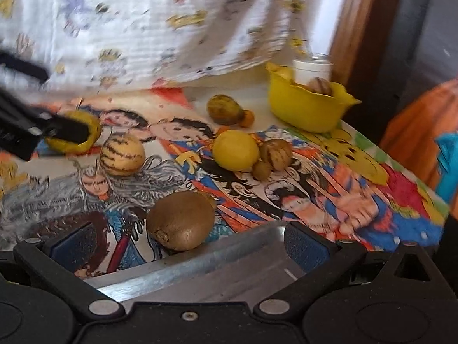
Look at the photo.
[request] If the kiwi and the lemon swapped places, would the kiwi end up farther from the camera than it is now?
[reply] yes
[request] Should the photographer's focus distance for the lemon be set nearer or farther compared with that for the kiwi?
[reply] farther
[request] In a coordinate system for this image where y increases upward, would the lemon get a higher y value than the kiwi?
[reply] yes
